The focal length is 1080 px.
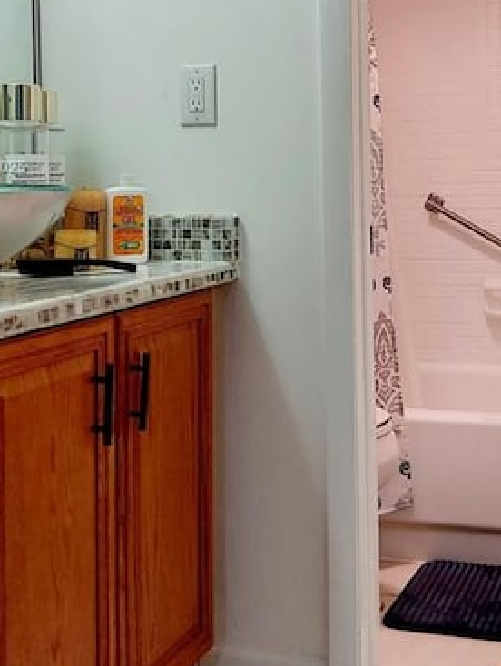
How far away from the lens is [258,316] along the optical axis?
7.07 feet

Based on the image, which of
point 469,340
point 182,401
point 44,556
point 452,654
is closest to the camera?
point 44,556

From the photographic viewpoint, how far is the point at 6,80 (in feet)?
7.17

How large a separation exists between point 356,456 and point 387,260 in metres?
1.35

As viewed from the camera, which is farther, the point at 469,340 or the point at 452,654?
the point at 469,340

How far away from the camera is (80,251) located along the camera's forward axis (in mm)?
2067

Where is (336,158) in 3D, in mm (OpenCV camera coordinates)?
(162, -329, 2033)

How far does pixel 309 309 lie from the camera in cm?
211

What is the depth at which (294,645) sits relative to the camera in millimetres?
2223

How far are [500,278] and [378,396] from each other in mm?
774

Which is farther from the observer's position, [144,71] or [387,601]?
[387,601]

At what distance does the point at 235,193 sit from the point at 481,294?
5.26ft

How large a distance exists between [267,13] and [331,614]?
1.16 meters

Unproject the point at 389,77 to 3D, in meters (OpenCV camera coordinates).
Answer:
(0.46, -0.86, 3.54)

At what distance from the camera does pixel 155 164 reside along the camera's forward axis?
219 cm

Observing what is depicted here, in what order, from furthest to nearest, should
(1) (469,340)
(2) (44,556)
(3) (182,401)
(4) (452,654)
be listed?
1. (1) (469,340)
2. (4) (452,654)
3. (3) (182,401)
4. (2) (44,556)

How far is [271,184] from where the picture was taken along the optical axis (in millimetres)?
2104

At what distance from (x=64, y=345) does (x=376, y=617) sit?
3.10 feet

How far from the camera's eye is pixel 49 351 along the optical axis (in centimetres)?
162

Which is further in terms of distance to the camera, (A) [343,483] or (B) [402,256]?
(B) [402,256]

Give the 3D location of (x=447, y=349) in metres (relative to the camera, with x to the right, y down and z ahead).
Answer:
(0.65, 0.06, 3.59)

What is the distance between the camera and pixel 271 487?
2198 mm

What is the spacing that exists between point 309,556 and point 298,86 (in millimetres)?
912
